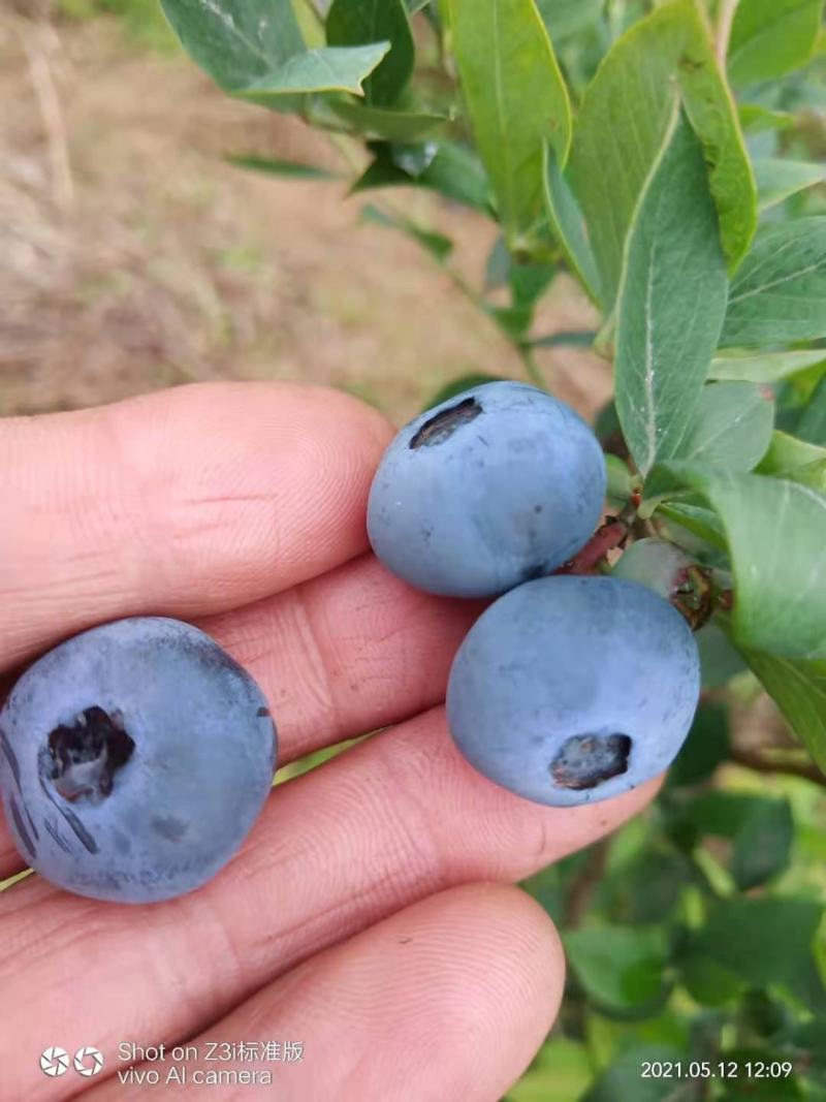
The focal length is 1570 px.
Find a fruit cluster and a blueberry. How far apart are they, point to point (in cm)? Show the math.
Fruit cluster: at (546, 634), depth ≈ 11.8 cm
Blueberry: at (575, 688), depth ≈ 11.7 cm
Gap in the image plane ≈ 0.4 cm
Depth gap = 11.8 - 11.7 = 0.1 cm
Total distance = √(gap in the image plane² + depth gap²) = √(0.4² + 0.1²) = 0.4 cm
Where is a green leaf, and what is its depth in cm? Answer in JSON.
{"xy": [669, 303], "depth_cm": 11.1}
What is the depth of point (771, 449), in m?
0.117
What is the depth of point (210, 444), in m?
0.148
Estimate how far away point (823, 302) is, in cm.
11.6
